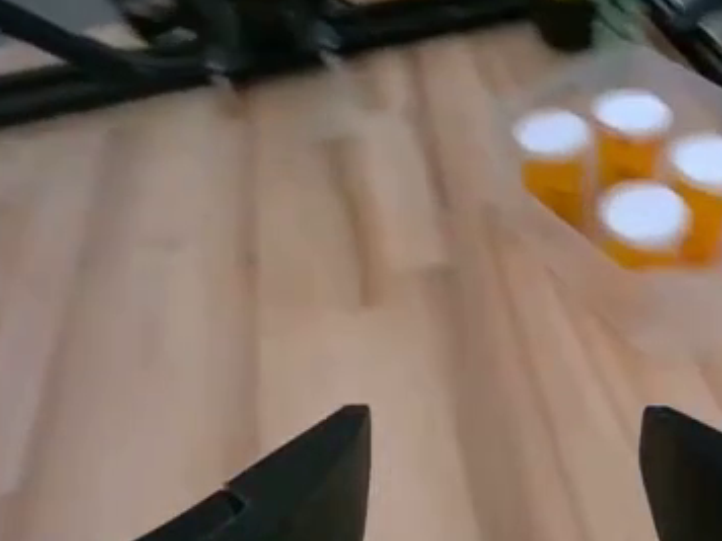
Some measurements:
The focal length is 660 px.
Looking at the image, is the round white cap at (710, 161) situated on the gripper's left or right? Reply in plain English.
Relative to the gripper, the round white cap at (710, 161) is on the right.
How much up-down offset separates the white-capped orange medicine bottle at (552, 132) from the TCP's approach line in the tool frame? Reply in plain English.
To bring the jaws onto the white-capped orange medicine bottle at (552, 132) vertically in the wrist view, the gripper should travel 0.019 metres up.
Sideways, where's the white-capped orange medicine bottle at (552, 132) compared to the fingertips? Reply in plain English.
The left-right offset of the white-capped orange medicine bottle at (552, 132) with respect to the end effector is 0.052 metres to the right.
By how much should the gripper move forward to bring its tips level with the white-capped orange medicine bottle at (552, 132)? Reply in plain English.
In the gripper's forward direction, the gap from the tips to the white-capped orange medicine bottle at (552, 132) measures 0.326 metres.
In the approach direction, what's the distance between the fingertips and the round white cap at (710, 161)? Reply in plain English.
Only counting the approach direction, the round white cap at (710, 161) is forward of the fingertip plane by 0.283 metres.
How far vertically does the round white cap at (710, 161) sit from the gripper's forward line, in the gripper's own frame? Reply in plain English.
In the wrist camera image, the vertical offset of the round white cap at (710, 161) from the gripper's pointing line is 0.007 metres up.
